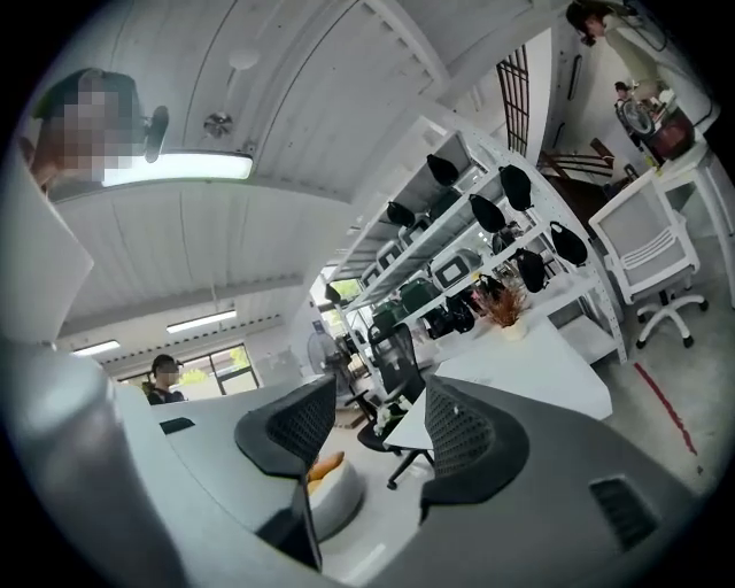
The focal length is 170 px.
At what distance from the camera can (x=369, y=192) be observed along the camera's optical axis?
83.12 inches

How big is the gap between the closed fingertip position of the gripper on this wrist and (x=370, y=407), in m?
1.484

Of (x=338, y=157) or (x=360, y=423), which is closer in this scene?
(x=338, y=157)

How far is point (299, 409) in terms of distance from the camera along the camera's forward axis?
65 millimetres

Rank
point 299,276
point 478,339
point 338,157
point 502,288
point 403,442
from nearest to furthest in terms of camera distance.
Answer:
point 403,442, point 502,288, point 478,339, point 338,157, point 299,276

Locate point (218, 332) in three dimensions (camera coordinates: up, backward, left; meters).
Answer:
(-0.942, -3.349, 3.750)

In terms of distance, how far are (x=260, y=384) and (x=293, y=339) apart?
4.574ft

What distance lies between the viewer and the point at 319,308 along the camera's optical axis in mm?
4901

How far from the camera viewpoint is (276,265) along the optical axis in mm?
2760

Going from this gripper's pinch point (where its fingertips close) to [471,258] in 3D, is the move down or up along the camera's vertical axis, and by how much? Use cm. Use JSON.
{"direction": "up", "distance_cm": 28.8}

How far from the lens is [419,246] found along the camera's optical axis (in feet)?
3.985

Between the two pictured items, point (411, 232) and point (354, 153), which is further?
point (354, 153)

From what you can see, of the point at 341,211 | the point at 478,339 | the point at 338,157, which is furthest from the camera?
the point at 341,211

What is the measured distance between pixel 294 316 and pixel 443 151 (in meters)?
4.646

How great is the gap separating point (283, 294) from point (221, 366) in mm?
2479

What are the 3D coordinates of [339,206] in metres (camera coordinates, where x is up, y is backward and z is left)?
(1.161, -2.141, 0.453)

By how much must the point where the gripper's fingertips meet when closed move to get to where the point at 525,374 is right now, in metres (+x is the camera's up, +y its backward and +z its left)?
(-0.201, -0.305, -0.481)

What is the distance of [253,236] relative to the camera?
6.480 ft

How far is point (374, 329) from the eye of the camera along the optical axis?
1.488 meters

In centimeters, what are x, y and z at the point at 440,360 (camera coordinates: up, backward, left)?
(-51.2, -124.7, -51.5)

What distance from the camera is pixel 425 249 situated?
4.699 feet

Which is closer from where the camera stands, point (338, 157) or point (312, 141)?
point (312, 141)

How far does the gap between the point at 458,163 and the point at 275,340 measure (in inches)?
194.09

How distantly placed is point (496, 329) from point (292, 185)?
7.615 ft

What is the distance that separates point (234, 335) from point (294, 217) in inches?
135.90

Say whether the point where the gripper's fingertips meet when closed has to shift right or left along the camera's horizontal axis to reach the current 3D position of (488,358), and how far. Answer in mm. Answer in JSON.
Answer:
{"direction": "right", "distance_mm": 527}

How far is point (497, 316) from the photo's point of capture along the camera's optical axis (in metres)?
0.674
